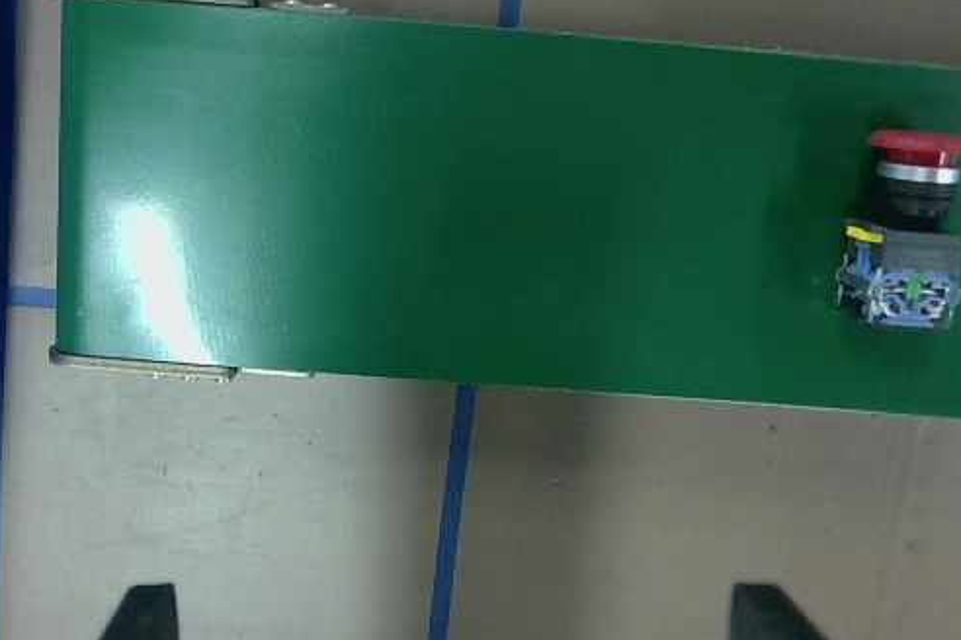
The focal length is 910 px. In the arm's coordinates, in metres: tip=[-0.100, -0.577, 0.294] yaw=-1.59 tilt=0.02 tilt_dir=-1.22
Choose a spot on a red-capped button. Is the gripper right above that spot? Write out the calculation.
Red-capped button: at (909, 147)
Spot straight below the gripper: (416, 355)
Offset right in the picture: about 0.200 m
Offset up in the picture: about 0.083 m
Picture right, in the arm's axes = (cos(yaw), sin(yaw)) = (cos(-1.59), sin(-1.59)) = (-0.019, -1.000)
Picture up, in the arm's axes = (-sin(yaw), cos(yaw)) = (1.000, -0.019)
Move = offset right * picture right + offset up * picture up = 0.200 * (-0.019, -1.000) + 0.083 * (1.000, -0.019) = (0.079, -0.202) m
Target = tip + move = (-0.100, -0.577) + (0.079, -0.202) = (-0.021, -0.779) m
Length of the move = sqrt(0.079^2 + (-0.202)^2) = 0.217 m
Lined up (within 0.02 m)? 0.217 >= 0.02, so no
